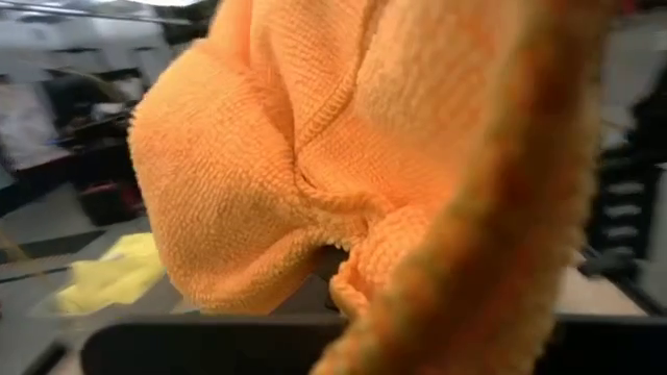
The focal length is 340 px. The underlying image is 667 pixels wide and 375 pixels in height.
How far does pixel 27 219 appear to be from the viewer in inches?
166.95

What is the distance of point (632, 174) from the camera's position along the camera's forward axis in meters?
0.565

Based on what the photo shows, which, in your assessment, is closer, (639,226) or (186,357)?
(186,357)

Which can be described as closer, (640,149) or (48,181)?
(640,149)

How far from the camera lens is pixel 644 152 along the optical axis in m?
0.572

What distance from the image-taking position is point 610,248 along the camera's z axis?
0.607m

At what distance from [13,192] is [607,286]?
548.5 centimetres

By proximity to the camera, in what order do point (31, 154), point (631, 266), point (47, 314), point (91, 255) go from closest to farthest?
point (631, 266)
point (47, 314)
point (91, 255)
point (31, 154)

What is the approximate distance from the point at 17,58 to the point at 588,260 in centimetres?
509.0

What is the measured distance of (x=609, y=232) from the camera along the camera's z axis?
0.598 meters

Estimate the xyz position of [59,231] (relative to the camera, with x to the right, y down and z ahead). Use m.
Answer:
(-3.170, 0.466, 3.826)

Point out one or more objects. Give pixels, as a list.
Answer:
- towel (271, 156)

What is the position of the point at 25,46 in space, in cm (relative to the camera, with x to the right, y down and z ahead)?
(-330.5, -154.1, 355.9)

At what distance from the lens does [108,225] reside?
12.298ft

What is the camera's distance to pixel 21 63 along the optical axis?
358.5cm

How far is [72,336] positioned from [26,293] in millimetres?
3274

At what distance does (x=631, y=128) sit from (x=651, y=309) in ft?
1.327

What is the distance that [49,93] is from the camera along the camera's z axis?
12.468ft
